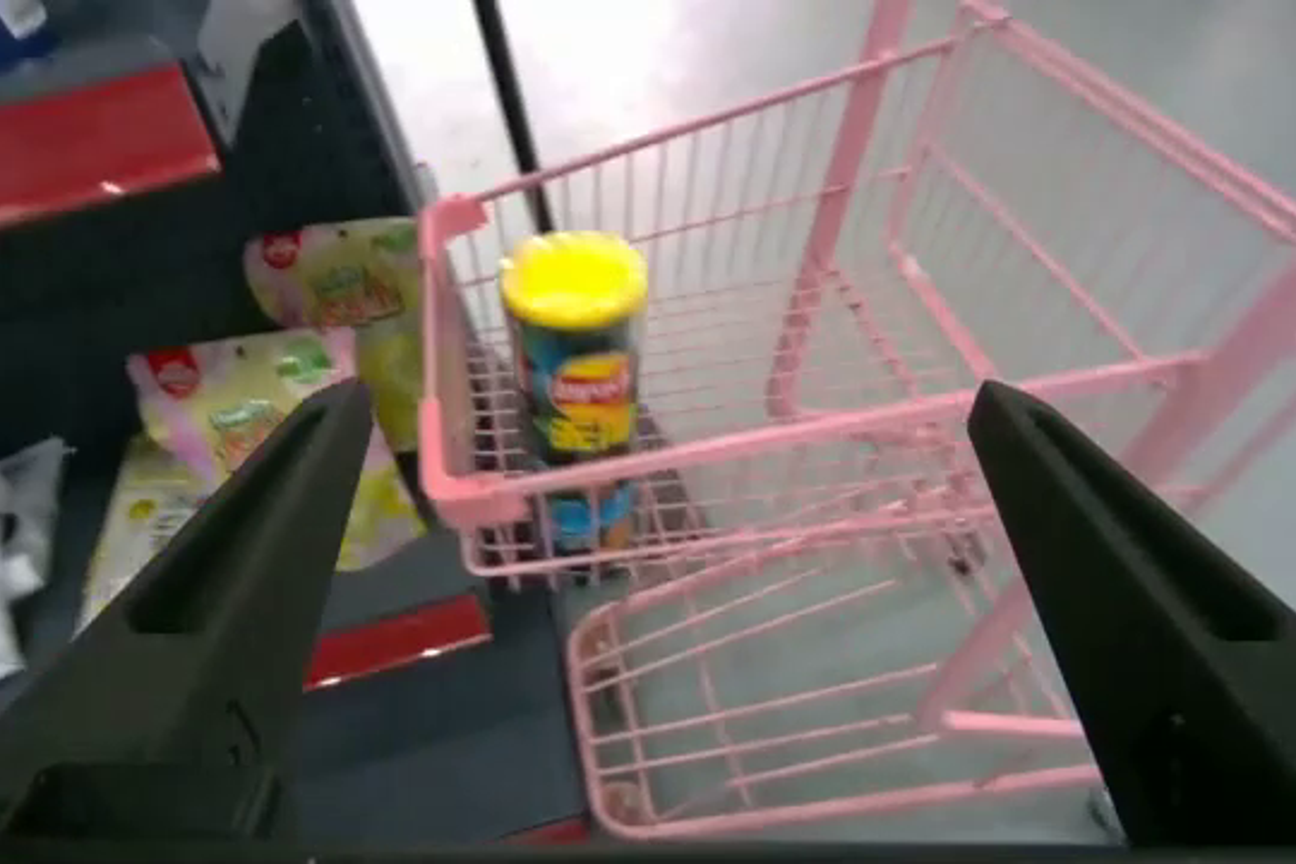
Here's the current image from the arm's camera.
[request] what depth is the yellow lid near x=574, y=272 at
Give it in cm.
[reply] In camera coordinates, the yellow lid near x=574, y=272 has a depth of 37.4 cm.
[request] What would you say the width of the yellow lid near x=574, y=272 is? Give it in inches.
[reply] The span of the yellow lid near x=574, y=272 from edge to edge is 2.7 in.
